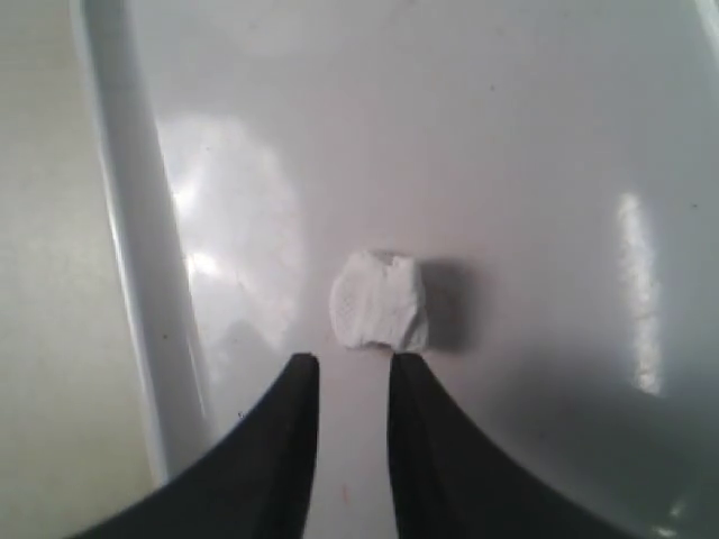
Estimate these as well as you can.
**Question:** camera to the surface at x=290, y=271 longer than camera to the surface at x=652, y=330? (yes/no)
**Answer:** Yes.

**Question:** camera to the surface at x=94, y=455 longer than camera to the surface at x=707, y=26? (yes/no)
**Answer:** Yes.

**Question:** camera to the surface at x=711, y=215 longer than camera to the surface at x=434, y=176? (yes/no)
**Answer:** No.

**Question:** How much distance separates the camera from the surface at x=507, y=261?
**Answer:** About 15.1 cm from the camera.

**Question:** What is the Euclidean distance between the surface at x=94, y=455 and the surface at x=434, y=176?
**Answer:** 15.0 cm or so.

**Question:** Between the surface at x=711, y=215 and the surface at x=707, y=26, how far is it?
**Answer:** 4.6 cm

